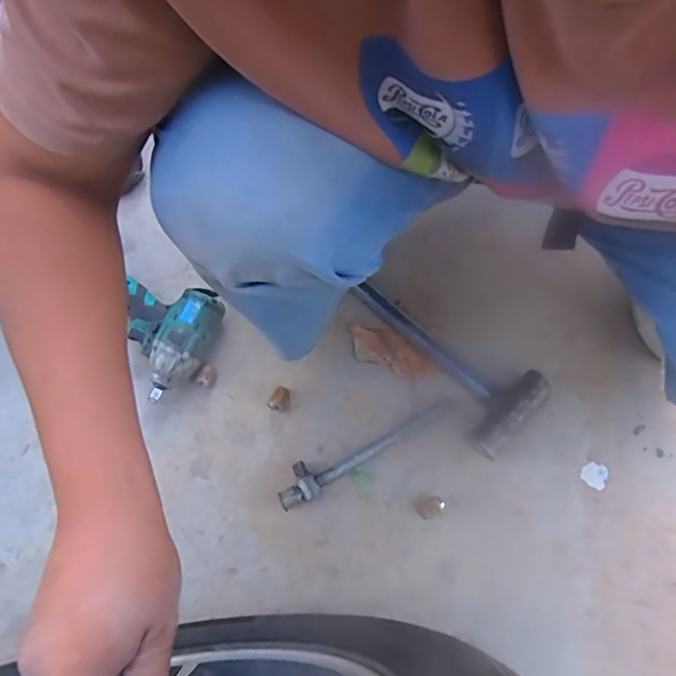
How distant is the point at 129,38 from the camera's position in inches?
8.75

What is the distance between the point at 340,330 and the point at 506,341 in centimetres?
21.8

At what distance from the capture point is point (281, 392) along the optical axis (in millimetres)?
612

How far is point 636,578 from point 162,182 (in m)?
0.622

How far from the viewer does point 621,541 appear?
0.563 m

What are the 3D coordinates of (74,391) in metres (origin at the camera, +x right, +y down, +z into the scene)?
(-0.147, 0.030, 0.273)

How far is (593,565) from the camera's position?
554 mm

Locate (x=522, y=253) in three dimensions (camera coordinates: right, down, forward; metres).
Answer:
(0.269, -0.123, 0.716)

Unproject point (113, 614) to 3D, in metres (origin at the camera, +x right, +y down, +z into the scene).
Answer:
(-0.107, 0.131, 0.234)

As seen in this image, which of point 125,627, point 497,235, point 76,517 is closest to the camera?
point 125,627

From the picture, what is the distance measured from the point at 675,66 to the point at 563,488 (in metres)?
0.497

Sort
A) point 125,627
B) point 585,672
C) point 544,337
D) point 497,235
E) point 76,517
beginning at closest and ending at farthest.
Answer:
1. point 125,627
2. point 76,517
3. point 585,672
4. point 544,337
5. point 497,235

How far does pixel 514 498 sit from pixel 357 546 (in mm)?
197

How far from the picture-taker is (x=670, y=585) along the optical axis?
54.6cm

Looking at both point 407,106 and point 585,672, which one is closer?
point 407,106

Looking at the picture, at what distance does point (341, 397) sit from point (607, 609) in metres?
0.376

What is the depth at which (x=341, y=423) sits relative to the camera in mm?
614

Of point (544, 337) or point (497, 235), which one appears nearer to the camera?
point (544, 337)

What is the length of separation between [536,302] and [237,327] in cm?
40.7

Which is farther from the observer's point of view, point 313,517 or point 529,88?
point 313,517

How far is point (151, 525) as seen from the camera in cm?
26.5

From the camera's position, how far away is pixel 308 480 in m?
0.575

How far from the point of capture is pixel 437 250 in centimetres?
71.5
